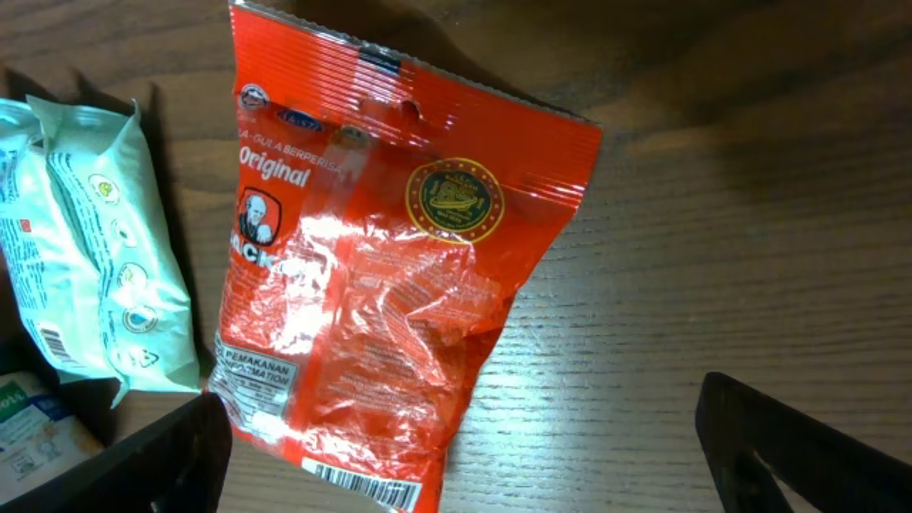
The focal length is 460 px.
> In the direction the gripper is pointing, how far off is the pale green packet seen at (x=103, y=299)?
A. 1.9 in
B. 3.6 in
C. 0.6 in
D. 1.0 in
B
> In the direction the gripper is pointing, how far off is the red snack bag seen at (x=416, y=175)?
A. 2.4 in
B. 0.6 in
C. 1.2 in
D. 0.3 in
A
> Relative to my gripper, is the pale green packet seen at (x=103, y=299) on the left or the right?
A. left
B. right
A
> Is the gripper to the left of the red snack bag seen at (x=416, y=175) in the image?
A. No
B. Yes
A
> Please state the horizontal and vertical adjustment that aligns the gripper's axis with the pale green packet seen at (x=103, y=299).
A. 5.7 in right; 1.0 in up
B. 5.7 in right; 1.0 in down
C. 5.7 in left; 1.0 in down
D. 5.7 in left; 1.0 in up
C
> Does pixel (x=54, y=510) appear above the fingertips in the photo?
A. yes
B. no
B
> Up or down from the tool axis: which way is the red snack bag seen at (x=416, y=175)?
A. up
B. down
A
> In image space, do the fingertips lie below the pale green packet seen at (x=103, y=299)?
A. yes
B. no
A
